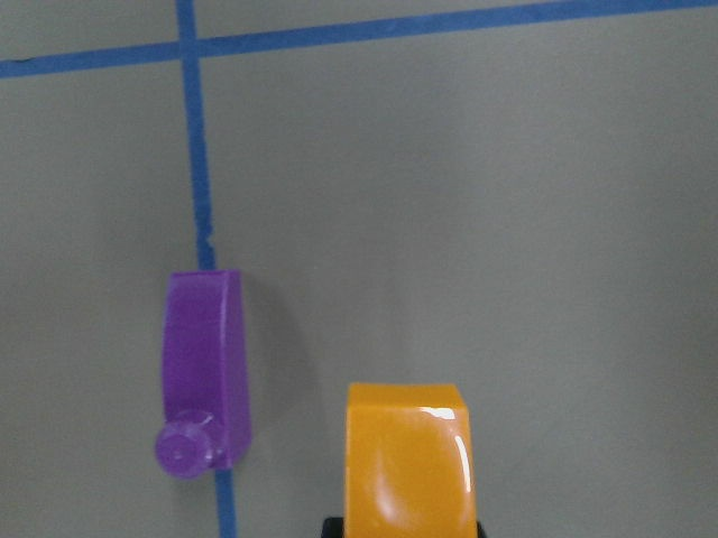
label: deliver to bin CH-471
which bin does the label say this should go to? bin CH-471
How far is the spot at pixel 539,395 from where the picture was taken? Around 27.2 centimetres
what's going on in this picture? a purple block with a round knob sits on a grey surface marked with blue lines, and there's a shiny orange piece at the bottom edge.
From where this photo was taken, how far away is the spot at pixel 414,169? Around 27.4 centimetres
What's the range from the camera to the spot at 411,455? Around 13.0 centimetres
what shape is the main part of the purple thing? it's a long, narrow rectangular block.
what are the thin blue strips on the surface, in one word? tape
